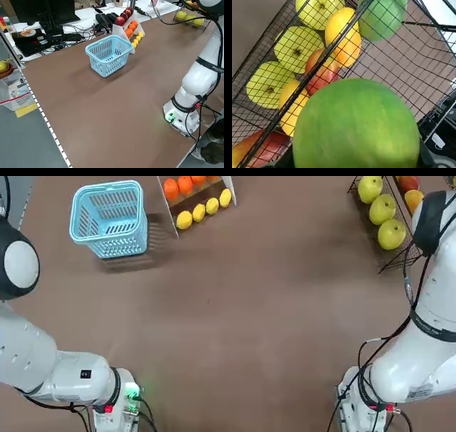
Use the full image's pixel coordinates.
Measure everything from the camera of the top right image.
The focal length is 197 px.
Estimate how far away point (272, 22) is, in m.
0.490
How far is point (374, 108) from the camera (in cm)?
10.8
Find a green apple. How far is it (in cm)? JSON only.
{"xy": [270, 81], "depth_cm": 43.8}
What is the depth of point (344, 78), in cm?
56.0
